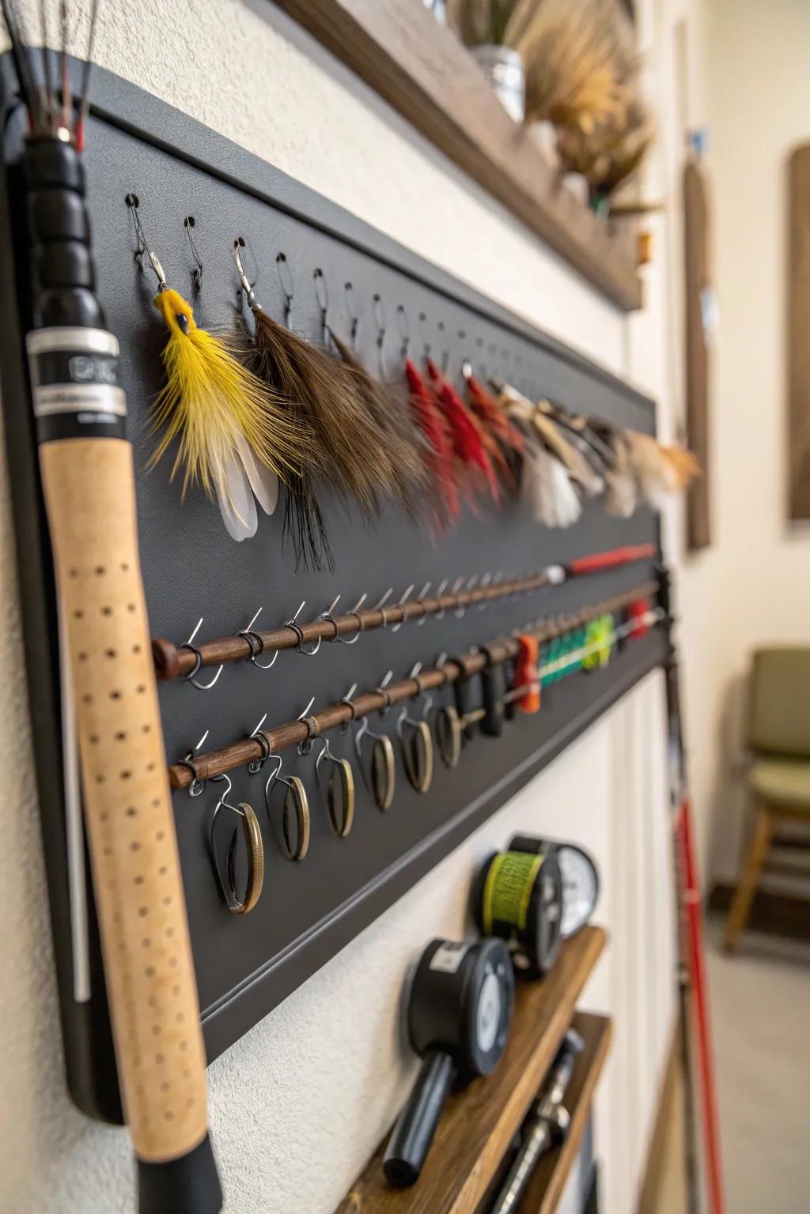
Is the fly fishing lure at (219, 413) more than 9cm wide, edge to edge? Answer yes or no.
no
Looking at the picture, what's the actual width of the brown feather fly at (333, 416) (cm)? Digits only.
5.7
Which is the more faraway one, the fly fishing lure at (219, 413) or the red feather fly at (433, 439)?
red feather fly
